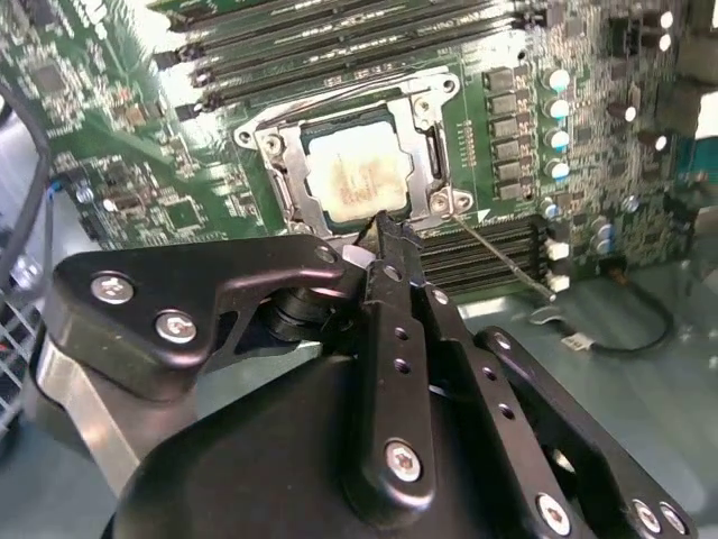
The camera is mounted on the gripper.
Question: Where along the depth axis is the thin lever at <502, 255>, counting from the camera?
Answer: 23.3 cm.

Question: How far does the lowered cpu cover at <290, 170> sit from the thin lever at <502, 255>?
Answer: 11.7 cm.

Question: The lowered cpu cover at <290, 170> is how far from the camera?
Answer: 20.6 cm.

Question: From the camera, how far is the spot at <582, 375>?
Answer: 20.0 cm.

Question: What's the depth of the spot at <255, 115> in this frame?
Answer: 19.8 cm.

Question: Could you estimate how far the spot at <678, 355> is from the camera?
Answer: 19.2 cm.

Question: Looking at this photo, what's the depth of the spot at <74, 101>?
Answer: 19.6 cm.

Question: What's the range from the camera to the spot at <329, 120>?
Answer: 19.7 cm.

